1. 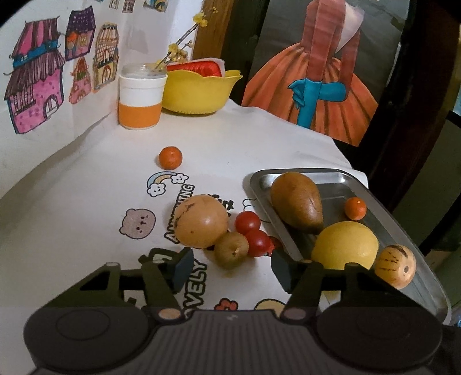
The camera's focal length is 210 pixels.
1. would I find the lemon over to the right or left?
right
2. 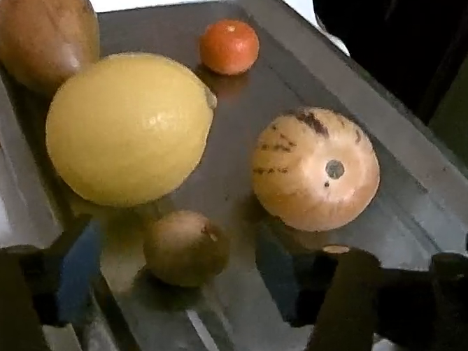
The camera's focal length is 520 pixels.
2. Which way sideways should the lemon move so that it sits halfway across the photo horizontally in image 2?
right
